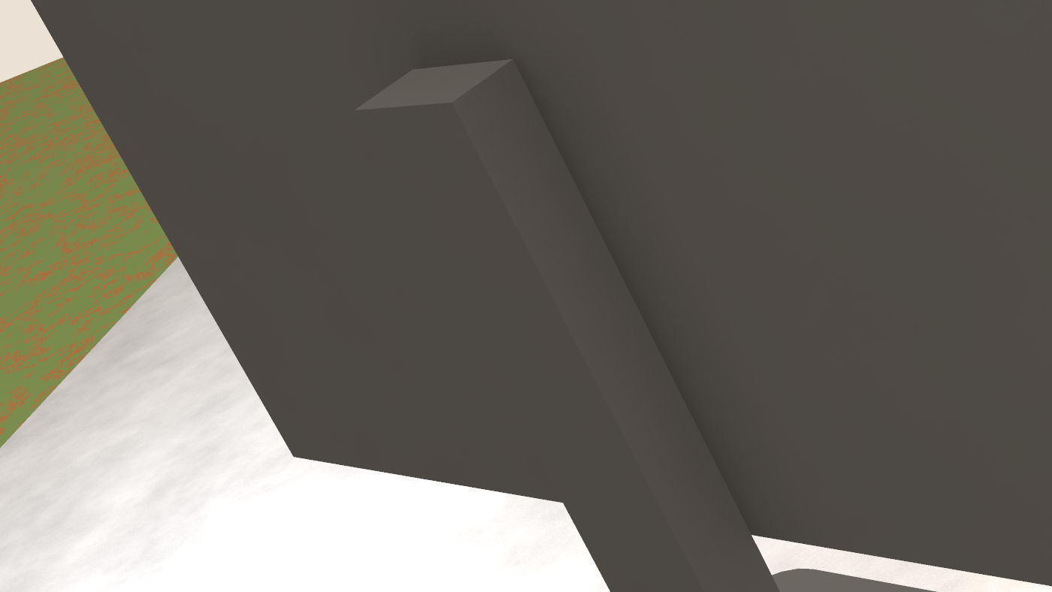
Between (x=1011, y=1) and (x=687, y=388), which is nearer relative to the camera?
(x=1011, y=1)

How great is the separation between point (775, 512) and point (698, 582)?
32 mm

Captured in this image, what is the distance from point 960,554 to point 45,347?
12.394ft

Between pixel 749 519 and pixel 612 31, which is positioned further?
pixel 749 519

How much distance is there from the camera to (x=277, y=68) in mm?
783

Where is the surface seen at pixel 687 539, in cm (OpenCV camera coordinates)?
(5.0, 7.6, 71.2)

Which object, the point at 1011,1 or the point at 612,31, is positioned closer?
the point at 1011,1

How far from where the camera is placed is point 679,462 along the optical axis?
0.709m

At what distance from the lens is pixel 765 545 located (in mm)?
947

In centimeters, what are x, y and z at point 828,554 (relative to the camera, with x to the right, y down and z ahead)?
(12.1, 10.3, 91.7)

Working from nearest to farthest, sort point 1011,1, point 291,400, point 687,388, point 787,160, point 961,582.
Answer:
point 1011,1 < point 787,160 < point 687,388 < point 961,582 < point 291,400

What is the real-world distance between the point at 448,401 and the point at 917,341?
264 mm

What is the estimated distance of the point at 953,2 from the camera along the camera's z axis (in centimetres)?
52.4

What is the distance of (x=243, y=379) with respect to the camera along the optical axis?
4.720 ft

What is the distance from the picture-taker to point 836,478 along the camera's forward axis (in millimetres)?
674

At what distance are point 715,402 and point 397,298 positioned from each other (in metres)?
0.159

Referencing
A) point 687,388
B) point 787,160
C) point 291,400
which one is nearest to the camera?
point 787,160

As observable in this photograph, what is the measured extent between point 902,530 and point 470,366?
0.196 metres

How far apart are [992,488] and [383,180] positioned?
0.249m

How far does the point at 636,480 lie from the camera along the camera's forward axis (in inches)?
27.80

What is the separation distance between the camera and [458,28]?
26.95 inches

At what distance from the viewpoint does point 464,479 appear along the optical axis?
0.862 metres

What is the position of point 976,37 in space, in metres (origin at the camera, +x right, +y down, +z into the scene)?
(0.103, -0.059, 0.525)
